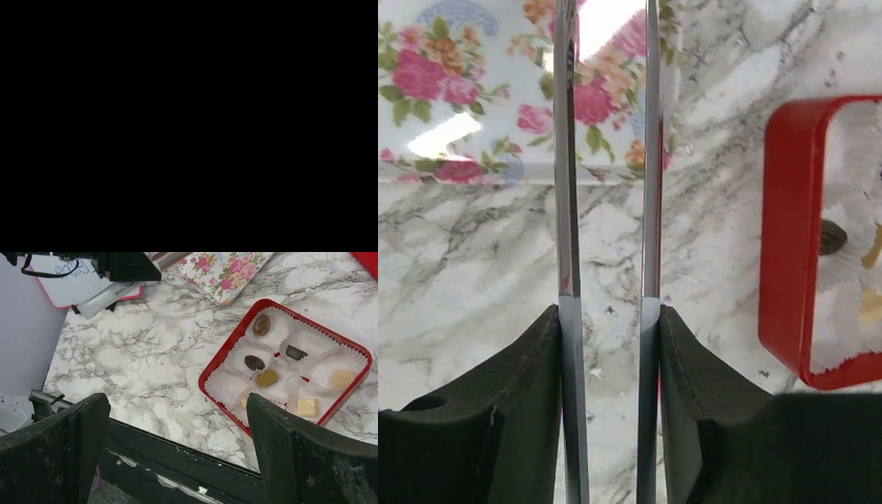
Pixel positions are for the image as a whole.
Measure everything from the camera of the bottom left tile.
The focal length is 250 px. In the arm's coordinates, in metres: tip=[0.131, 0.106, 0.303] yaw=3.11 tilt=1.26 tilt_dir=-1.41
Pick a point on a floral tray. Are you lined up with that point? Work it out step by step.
Floral tray: pixel (239, 268)
Where the gripper would land if lowered vertically: (284, 432)
Gap right in the image ≈ -0.041 m
Gap up in the image ≈ 0.320 m
Image right, in the arm's axes = (cos(yaw), sin(yaw)) = (cos(3.11), sin(3.11)) = (-1.000, 0.032)
Image up, in the arm's axes = (-sin(yaw), cos(yaw)) = (-0.032, -1.000)
Move = gap right × image right + gap up × image up = -0.041 × (-1.000, 0.032) + 0.320 × (-0.032, -1.000) = (0.031, -0.321) m
New position = tip + move = (0.131, 0.106) + (0.031, -0.321) = (0.162, -0.215) m
Distance to move = √(0.031² + (-0.321)²) = 0.322 m
Lined up (within 0.02 m)? 0.322 ≥ 0.02, so no
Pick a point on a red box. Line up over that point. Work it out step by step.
Red box: pixel (216, 362)
Where the gripper would land if lowered vertically: (284, 432)
Gap right in the image ≈ -0.088 m
Gap up in the image ≈ 0.118 m
Image right, in the arm's axes = (cos(yaw), sin(yaw)) = (cos(3.11), sin(3.11)) = (-1.000, 0.032)
Image up, in the arm's axes = (-sin(yaw), cos(yaw)) = (-0.032, -1.000)
Move = gap right × image right + gap up × image up = -0.088 × (-1.000, 0.032) + 0.118 × (-0.032, -1.000) = (0.084, -0.121) m
New position = tip + move = (0.131, 0.106) + (0.084, -0.121) = (0.215, -0.015) m
Distance to move = √(0.084² + (-0.121)²) = 0.147 m
Lined up before moving (within 0.02 m)? 0.147 ≥ 0.02, so no
